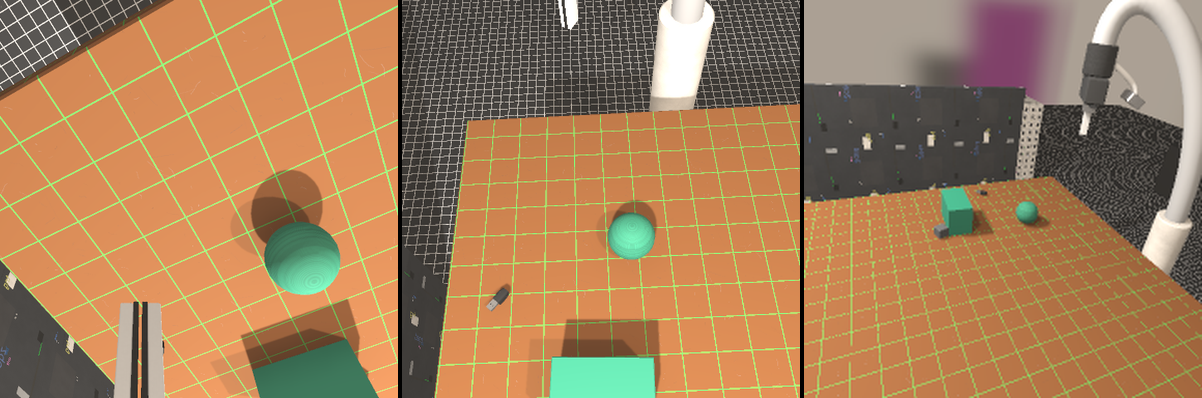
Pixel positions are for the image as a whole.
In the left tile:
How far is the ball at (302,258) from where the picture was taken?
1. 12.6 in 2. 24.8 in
1.

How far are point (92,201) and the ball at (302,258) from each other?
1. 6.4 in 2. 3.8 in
1.

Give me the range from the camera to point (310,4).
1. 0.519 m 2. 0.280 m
2.

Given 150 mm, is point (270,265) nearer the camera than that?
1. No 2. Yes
1.

